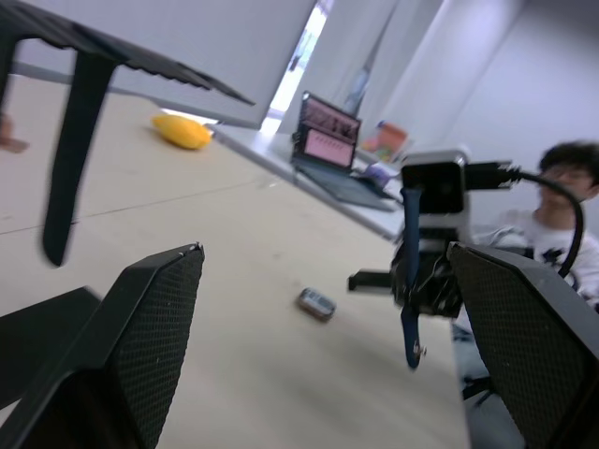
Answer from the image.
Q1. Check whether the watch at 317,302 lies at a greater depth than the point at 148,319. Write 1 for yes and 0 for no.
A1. 1

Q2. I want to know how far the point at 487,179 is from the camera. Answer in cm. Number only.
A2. 25

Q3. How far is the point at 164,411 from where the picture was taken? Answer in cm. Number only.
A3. 7

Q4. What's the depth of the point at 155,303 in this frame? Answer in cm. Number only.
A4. 7

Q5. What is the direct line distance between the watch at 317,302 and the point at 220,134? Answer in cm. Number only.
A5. 54

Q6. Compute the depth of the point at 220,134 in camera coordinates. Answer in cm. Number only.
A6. 80

